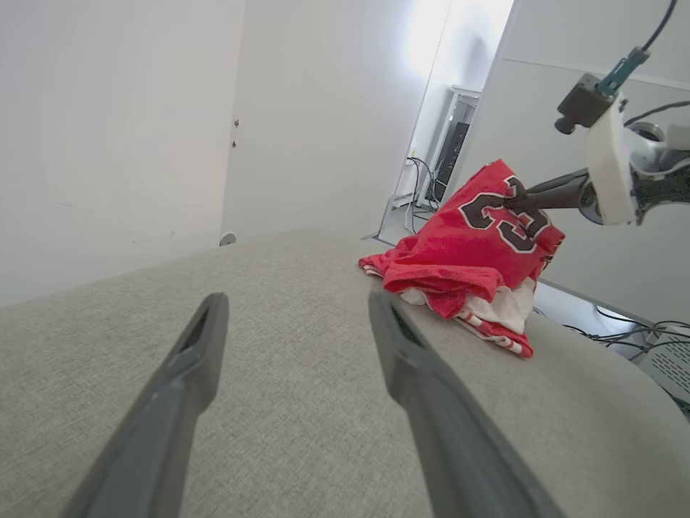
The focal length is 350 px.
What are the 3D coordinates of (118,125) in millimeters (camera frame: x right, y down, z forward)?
(-266, -158, 382)

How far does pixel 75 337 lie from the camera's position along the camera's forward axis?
0.701ft

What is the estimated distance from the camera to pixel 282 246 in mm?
433

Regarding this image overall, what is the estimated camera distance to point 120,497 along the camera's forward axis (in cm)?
5.0

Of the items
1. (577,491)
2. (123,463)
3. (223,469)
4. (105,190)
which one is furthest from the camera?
(105,190)

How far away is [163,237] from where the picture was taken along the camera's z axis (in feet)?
1.64

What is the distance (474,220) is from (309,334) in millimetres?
232

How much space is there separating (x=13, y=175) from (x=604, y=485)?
0.54m

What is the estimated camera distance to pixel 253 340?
0.831 feet

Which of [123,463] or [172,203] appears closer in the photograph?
[123,463]

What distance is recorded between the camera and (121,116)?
38.1cm

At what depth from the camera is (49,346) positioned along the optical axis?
202 millimetres

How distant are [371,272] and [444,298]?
8.6cm

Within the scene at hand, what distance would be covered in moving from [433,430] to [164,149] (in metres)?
0.49

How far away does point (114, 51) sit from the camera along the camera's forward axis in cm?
34.4

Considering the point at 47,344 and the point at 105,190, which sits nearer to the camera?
the point at 47,344

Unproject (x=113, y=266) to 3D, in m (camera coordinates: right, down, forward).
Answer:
(-0.309, 0.010, 0.443)

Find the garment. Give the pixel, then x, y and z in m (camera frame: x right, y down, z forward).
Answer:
(459, 251), at (0.120, -0.009, 0.393)
